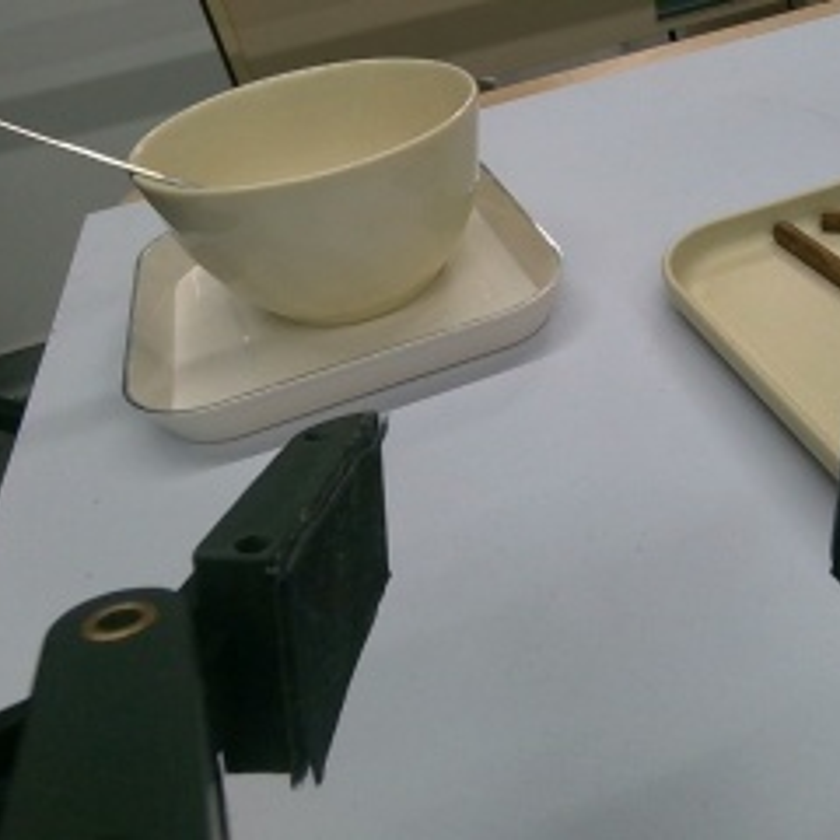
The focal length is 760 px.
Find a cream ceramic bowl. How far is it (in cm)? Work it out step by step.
Position in the image: (292, 243)
Edges: (170, 221), (477, 170)
Apparent size = √((477 - 170)² + (221 - 170)²) = 311 px
Actual size ≈ 10.0 cm
Depth = focal length · actual size / apparent size = 760 · 10.0 / 311 = 24.4 cm
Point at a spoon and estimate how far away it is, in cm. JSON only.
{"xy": [138, 169], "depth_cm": 24.7}
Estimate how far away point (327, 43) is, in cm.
133.0
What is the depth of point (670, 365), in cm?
23.9
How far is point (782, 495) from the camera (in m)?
0.193
